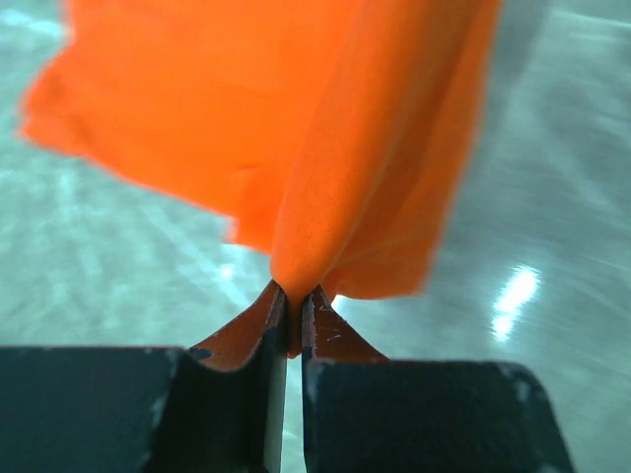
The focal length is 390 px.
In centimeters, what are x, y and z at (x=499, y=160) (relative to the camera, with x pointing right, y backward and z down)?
(9.7, -20.1, -4.1)

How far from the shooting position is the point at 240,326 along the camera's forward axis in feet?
0.309

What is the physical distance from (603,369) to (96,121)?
341 mm

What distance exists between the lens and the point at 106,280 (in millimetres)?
302

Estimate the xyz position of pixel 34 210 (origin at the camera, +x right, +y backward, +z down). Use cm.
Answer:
(-23.6, -32.2, -2.4)

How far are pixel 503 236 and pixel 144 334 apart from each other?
25.9cm

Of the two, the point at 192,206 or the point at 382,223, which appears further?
the point at 192,206

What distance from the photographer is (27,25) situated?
30.3 cm

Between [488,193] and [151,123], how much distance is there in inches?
8.44

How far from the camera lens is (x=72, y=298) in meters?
0.317

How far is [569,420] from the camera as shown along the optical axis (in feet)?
0.662

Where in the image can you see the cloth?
(325, 148)

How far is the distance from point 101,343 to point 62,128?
0.169 metres

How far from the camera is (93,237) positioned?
11.90 inches

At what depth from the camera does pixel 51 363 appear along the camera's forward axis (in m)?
0.034

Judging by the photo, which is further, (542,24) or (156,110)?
(156,110)

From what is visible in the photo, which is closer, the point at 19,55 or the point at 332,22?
the point at 332,22

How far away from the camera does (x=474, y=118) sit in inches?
7.91
